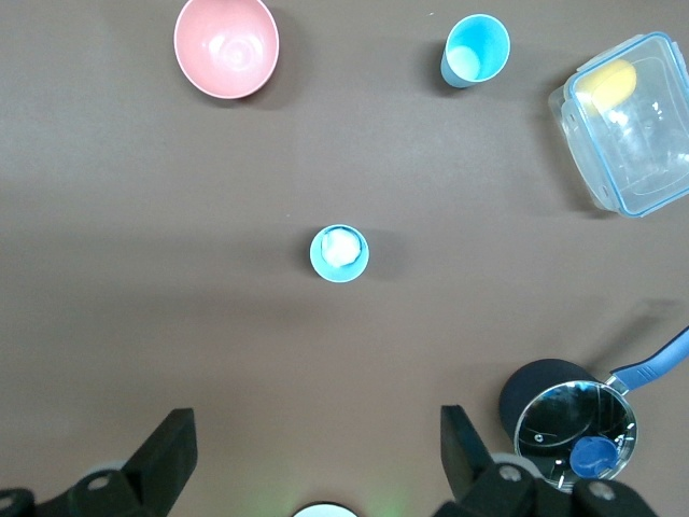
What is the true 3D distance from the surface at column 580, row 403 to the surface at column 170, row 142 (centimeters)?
69.9 cm

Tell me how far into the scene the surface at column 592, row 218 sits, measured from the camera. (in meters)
0.605 m

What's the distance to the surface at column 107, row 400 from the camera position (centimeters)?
68.2 cm

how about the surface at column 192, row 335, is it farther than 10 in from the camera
yep

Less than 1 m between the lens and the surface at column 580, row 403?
yep

